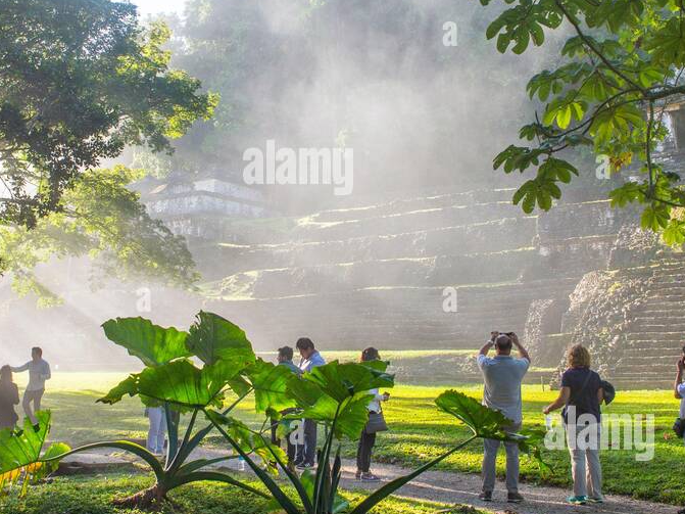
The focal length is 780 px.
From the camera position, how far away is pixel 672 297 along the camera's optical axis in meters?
20.1

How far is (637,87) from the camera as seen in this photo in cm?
429

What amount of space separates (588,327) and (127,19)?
14.1 metres

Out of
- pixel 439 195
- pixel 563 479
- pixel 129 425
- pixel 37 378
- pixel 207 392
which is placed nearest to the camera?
pixel 207 392

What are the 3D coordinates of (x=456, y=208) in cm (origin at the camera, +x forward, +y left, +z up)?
(3853, -553, 237)

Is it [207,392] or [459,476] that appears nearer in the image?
[207,392]

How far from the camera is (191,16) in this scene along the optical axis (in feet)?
208

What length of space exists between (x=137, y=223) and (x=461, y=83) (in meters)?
32.2

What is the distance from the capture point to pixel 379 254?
37.0 m

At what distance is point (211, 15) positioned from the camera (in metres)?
61.1

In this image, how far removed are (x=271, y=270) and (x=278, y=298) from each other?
4.05 meters

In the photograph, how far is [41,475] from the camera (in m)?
4.49

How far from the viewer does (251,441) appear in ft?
13.9

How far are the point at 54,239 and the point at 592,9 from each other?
22994 mm

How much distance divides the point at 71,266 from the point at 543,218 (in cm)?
2742

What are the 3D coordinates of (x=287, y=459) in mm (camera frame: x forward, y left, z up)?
(4719, 333, -1195)

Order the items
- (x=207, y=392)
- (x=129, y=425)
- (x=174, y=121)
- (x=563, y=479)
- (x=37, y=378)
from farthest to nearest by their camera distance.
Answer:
(x=174, y=121) → (x=129, y=425) → (x=37, y=378) → (x=563, y=479) → (x=207, y=392)

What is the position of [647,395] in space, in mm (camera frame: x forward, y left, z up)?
(15731, -5885, -2664)

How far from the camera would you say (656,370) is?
18.3 metres

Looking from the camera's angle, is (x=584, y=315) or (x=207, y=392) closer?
(x=207, y=392)

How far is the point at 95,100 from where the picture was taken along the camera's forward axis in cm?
1708

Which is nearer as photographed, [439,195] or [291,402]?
[291,402]

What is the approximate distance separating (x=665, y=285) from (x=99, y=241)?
16.1m
